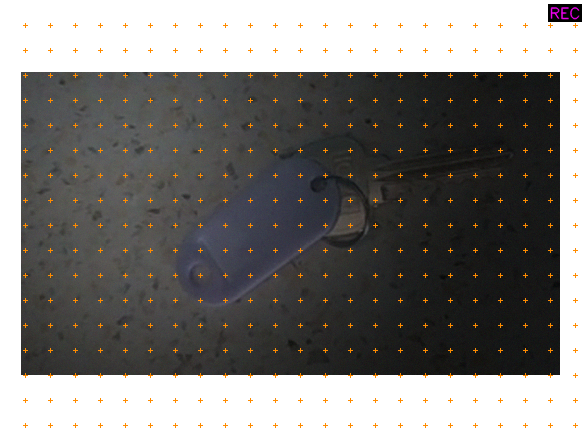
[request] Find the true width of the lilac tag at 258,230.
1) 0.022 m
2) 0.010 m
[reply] 1
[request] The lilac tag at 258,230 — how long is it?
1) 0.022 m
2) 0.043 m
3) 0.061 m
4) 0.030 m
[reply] 2
